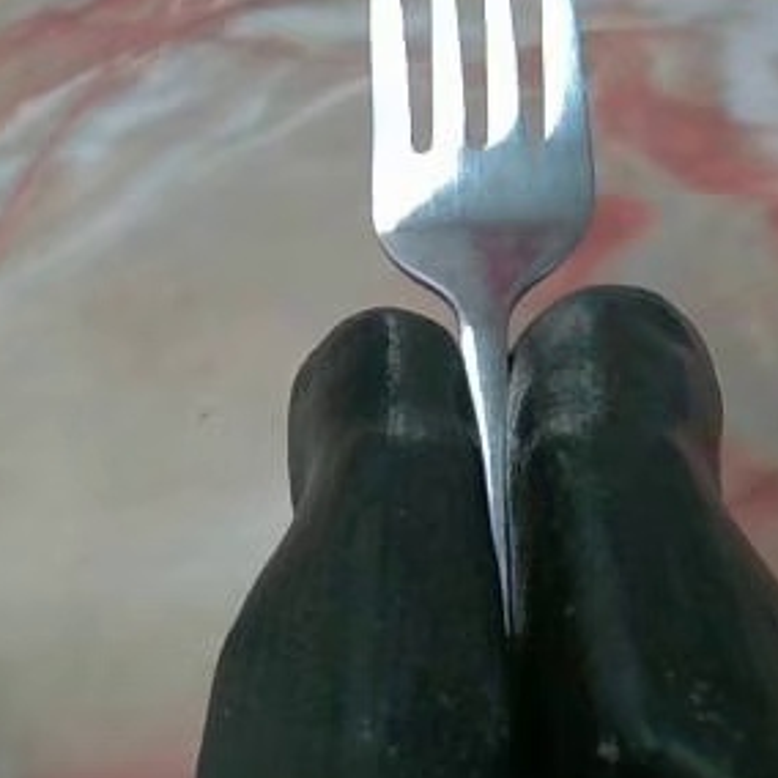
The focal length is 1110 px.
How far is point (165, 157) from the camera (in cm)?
28.5
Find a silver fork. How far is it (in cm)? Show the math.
Position in the image: (475, 223)
Endpoints: (376, 228), (587, 225)
Span in pixels = sqrt((587 - 376)^2 + (228 - 225)^2) = 211 px
Real span: about 2.2 cm
Distance = focal length * real span / span in pixels = 1110 * 2.2 / 211 = 11.6 cm
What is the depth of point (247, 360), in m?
0.23
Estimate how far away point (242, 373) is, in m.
0.22
